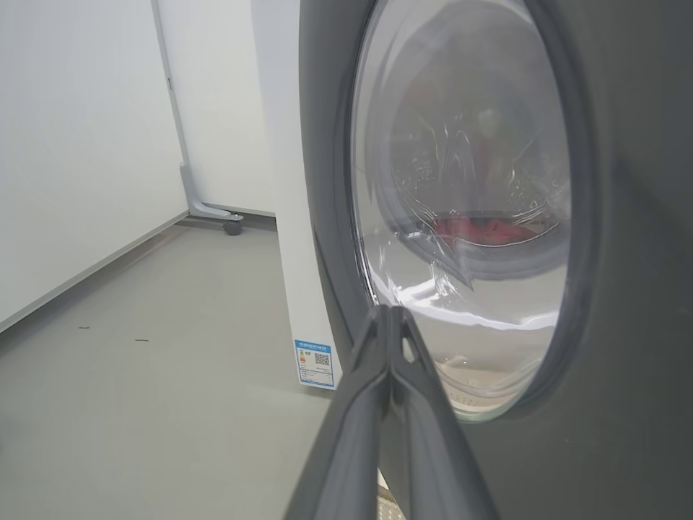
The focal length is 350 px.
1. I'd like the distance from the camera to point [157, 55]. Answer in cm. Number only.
110.9
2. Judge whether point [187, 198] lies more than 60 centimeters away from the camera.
yes
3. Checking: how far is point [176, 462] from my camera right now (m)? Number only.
0.478
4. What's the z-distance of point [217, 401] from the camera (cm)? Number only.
55.9
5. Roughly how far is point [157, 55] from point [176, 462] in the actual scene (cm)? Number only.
112.8
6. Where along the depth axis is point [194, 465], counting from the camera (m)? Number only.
0.477
